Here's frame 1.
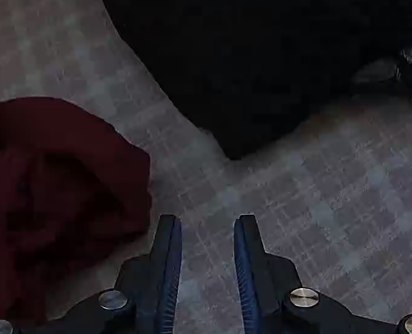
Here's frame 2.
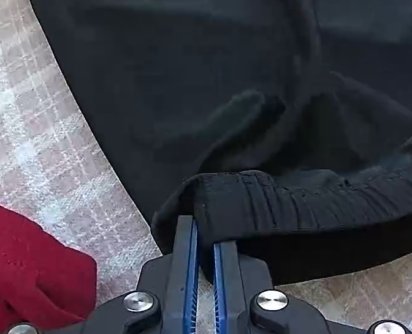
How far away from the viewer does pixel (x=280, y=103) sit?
Approx. 17.9 cm
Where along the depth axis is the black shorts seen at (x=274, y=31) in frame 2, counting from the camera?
Approx. 19.6 cm
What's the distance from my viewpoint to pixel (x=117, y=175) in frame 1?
Approx. 19.0 cm
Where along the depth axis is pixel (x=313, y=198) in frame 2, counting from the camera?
Approx. 13.6 cm
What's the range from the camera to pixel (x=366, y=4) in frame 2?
Approx. 20.4 cm
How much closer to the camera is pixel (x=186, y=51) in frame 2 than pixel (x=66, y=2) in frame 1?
9.6 cm
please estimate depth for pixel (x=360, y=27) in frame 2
Approx. 19.8 cm
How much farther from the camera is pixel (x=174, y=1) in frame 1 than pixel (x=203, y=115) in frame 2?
5.9 cm
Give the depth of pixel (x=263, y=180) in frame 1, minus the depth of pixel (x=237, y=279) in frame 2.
13.7 cm
